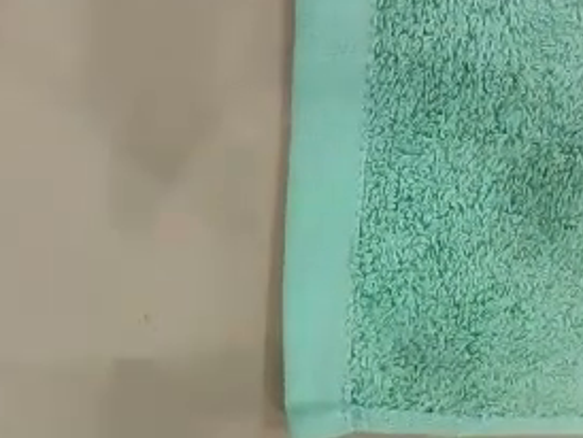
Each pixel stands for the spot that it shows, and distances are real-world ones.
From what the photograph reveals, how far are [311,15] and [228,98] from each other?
0.026 meters

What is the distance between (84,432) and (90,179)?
72 millimetres

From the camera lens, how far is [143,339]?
0.627ft

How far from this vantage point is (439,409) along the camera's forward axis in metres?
0.203

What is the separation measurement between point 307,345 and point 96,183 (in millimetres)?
66

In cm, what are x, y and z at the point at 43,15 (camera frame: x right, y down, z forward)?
(-5.5, -4.6, 16.4)

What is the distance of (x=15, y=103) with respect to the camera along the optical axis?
0.170m

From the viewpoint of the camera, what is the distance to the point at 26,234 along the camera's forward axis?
18.0 cm

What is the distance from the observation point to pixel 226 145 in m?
0.177

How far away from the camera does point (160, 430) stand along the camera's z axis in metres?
0.200

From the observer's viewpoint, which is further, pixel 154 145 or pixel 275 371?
pixel 275 371

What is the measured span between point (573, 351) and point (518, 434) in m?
0.029

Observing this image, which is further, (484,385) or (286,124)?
(484,385)

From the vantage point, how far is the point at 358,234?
0.608 ft

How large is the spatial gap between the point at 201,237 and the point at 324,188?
0.031 meters

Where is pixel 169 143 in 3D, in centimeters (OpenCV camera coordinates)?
(-2.8, -1.7, 17.5)

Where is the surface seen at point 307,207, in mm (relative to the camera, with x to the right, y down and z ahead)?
(4, -3, 183)

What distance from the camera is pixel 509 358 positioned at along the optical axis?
0.199 meters

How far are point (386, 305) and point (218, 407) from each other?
52 mm

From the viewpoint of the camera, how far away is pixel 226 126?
0.575 feet
